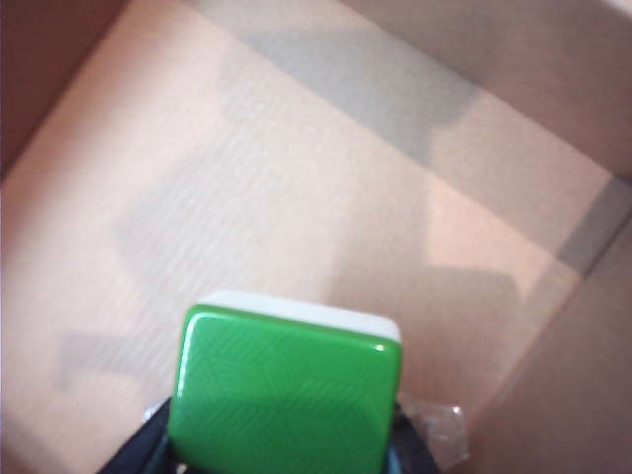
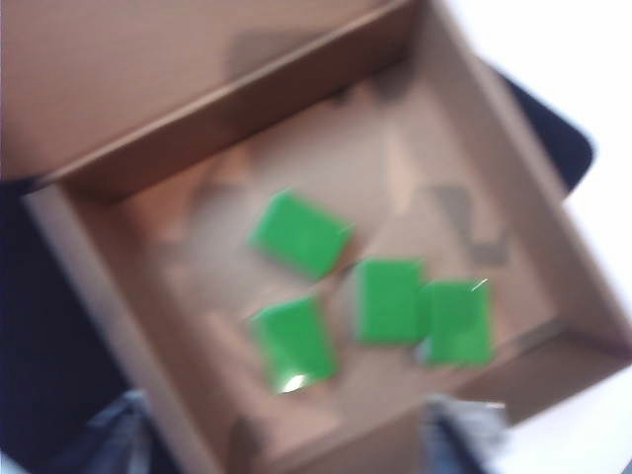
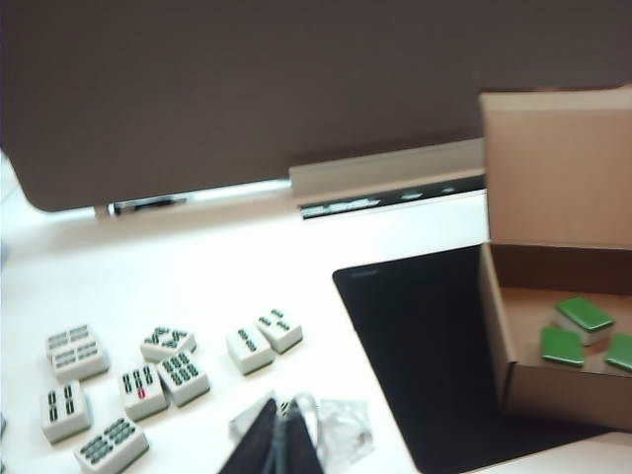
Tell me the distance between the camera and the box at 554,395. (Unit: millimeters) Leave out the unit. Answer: 350
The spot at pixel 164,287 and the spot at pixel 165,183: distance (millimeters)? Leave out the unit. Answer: 256
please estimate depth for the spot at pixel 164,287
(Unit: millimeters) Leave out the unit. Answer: 589
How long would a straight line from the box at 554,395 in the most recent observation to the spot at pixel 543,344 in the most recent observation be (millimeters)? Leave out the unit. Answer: 66
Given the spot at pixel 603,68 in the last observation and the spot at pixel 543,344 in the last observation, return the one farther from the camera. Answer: spot at pixel 603,68 in the last observation
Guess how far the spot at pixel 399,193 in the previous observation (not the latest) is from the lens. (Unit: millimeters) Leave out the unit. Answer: 253
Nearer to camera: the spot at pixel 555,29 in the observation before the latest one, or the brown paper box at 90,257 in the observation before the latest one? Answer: brown paper box at 90,257 in the observation before the latest one
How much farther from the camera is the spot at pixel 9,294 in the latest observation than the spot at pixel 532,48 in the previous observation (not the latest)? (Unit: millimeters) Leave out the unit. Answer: 343
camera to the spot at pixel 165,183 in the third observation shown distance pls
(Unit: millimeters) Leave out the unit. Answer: 777
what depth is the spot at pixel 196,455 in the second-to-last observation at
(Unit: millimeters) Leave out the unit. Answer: 197
